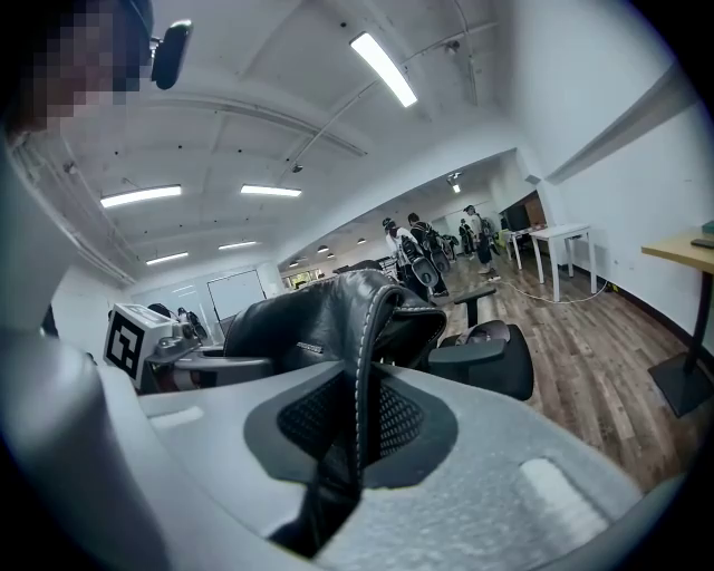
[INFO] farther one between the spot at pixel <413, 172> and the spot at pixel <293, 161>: the spot at pixel <413, 172>
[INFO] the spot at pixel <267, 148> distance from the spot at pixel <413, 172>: 2.81 metres
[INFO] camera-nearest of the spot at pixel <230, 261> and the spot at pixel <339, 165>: the spot at pixel <339, 165>
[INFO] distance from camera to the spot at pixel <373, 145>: 3.01 metres
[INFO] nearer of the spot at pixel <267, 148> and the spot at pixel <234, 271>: the spot at pixel <267, 148>
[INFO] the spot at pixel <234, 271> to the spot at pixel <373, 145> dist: 5.62 metres
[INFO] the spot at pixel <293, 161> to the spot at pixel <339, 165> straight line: 1.64 metres
